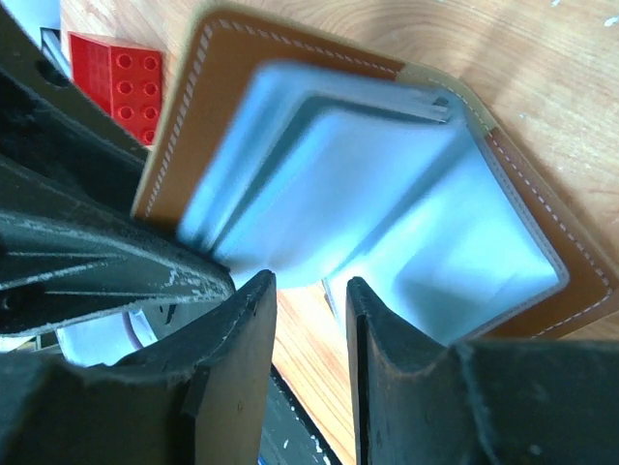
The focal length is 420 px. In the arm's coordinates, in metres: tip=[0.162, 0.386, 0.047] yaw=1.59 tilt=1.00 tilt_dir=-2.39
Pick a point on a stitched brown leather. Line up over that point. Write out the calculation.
Stitched brown leather: at (241, 39)
Where the gripper would land: (339, 271)
Offset right in the picture ≈ 0.028 m (as if seen from straight overhead; perspective puts the point's pixel left of the landing spot)
Offset up in the picture ≈ 0.069 m
Picture right, in the arm's axes = (cos(yaw), sin(yaw)) = (cos(1.59), sin(1.59)) = (-0.019, 1.000)
Picture up, in the arm's axes = (-sin(yaw), cos(yaw)) = (-1.000, -0.019)
Move = offset right × picture right + offset up × picture up = 0.028 × (-0.019, 1.000) + 0.069 × (-1.000, -0.019) = (-0.070, 0.027) m
Target = tip + move = (0.162, 0.386) + (-0.070, 0.027) = (0.092, 0.413) m
Distance to move = √((-0.070)² + 0.027²) = 0.075 m
Lined up already (within 0.02 m)? 0.075 ≥ 0.02, so no
